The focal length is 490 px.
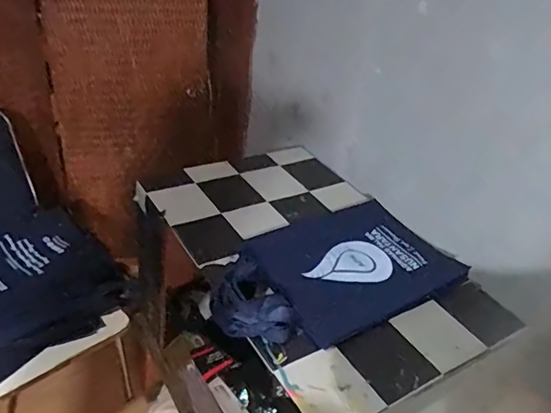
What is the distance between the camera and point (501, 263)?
3.709ft

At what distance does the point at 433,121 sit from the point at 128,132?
103.4cm

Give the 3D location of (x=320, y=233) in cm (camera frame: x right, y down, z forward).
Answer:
(10.4, 6.1, 113.0)

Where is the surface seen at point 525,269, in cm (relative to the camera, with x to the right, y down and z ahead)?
(54.5, 13.7, 108.0)

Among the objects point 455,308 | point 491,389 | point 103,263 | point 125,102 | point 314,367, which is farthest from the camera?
point 125,102

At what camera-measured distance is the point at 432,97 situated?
1.28 meters

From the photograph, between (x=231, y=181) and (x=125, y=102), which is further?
(x=125, y=102)

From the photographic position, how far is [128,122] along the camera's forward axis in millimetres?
1715

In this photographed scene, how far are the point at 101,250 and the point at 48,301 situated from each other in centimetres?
20.5

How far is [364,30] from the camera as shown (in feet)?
4.38

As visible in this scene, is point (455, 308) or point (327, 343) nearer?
point (327, 343)

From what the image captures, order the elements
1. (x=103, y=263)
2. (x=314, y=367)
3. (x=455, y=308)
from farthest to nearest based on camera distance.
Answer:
(x=103, y=263)
(x=455, y=308)
(x=314, y=367)

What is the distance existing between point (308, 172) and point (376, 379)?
0.72 m

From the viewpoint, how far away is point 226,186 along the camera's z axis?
1.26m

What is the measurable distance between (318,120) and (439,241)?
0.51m

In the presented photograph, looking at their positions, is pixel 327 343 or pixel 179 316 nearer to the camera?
pixel 327 343

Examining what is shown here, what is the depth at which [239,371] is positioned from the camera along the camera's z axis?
1203 millimetres

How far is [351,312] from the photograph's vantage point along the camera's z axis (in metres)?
0.93

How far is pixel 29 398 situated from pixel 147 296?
1.456 feet

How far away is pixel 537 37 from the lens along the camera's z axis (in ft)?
3.44

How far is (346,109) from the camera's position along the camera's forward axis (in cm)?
143.1

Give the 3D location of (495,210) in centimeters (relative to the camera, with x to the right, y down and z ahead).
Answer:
(52.0, 1.0, 116.7)
